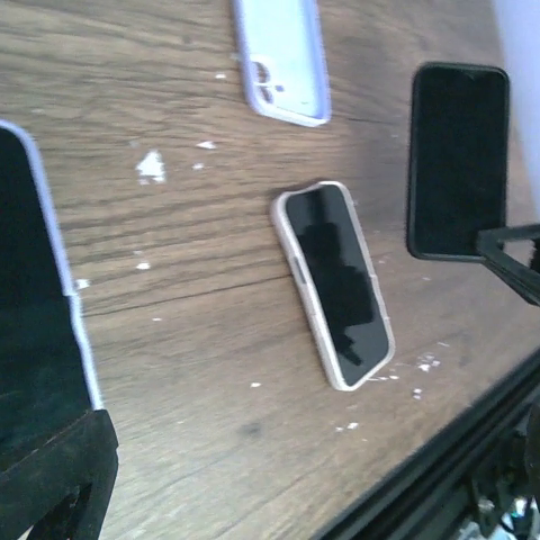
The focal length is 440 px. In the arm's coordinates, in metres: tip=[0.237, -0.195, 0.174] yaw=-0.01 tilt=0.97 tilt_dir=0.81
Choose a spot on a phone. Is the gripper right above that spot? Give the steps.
Phone: at (316, 224)
Spot straight below the gripper: (89, 401)
Gap right in the picture ~ 0.146 m
Gap up in the picture ~ 0.117 m
Picture right, in the arm's axes = (cos(yaw), sin(yaw)) = (cos(-0.01), sin(-0.01)) = (1.000, -0.010)
Picture up, in the arm's axes = (-sin(yaw), cos(yaw)) = (0.010, 1.000)
Move = gap right * picture right + gap up * picture up = 0.146 * (1.000, -0.010) + 0.117 * (0.010, 1.000) = (0.147, 0.116) m
Goal = tip + move = (0.237, -0.195) + (0.147, 0.116) = (0.384, -0.079) m
Distance to move = sqrt(0.147**2 + 0.116**2) = 0.187 m
Lined up (within 0.02 m)? 0.187 >= 0.02, so no
